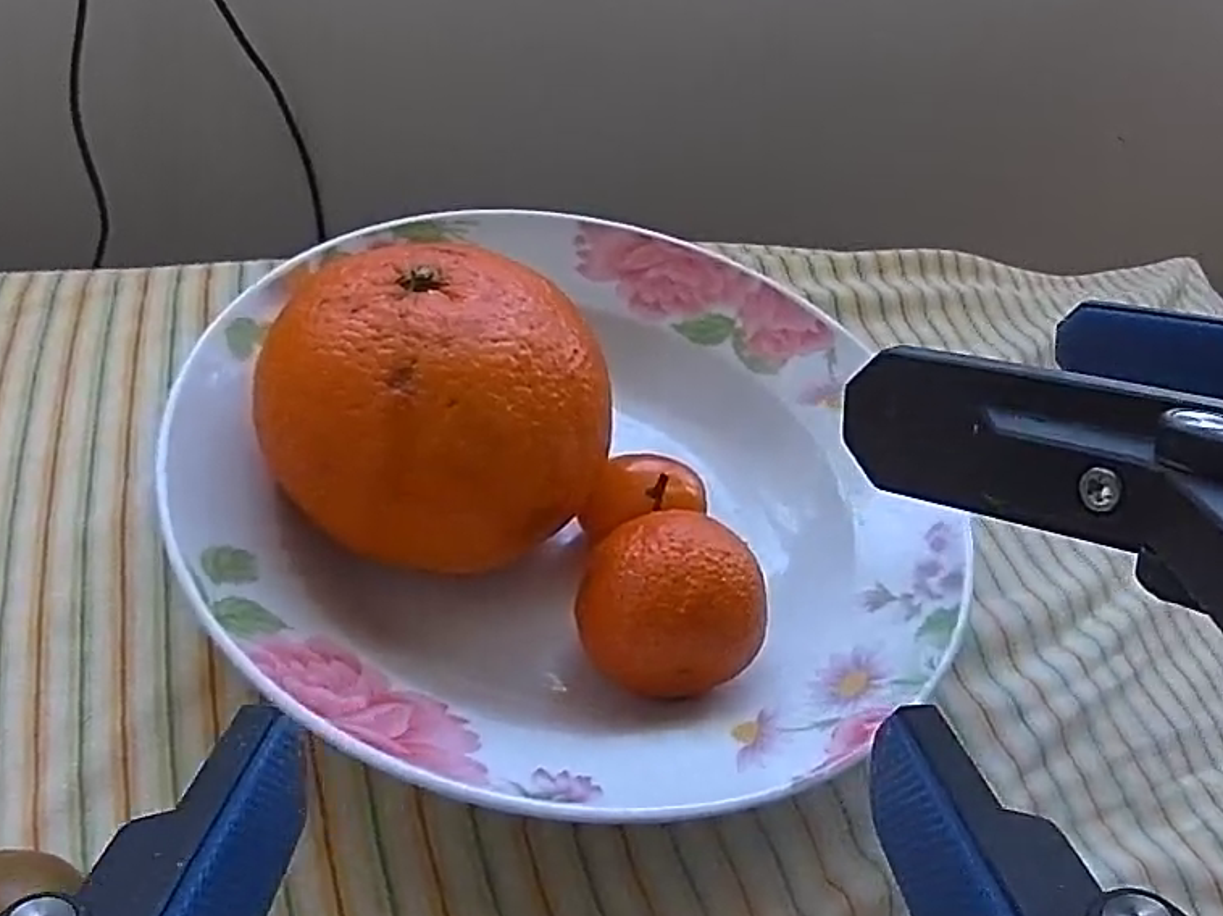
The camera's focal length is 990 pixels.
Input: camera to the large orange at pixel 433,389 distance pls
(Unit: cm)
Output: 17.4
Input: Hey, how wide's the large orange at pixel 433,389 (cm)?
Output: 7.0
